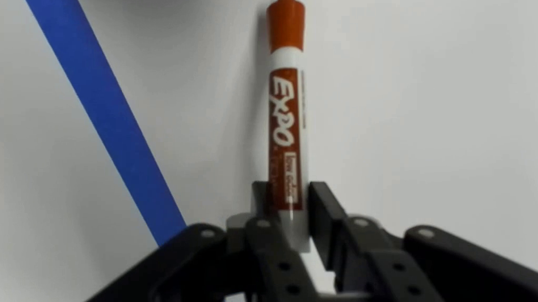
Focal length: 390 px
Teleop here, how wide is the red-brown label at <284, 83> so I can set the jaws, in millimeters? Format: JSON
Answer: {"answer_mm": 14}
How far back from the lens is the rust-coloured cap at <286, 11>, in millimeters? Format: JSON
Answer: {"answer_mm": 184}
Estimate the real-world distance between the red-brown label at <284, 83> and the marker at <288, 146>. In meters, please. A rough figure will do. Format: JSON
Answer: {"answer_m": 0.03}
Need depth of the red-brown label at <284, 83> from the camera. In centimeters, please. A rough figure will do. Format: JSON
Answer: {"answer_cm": 18}
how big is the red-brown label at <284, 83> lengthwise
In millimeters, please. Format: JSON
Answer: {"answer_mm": 66}
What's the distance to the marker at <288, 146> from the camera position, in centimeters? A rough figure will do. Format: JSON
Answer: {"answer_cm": 17}
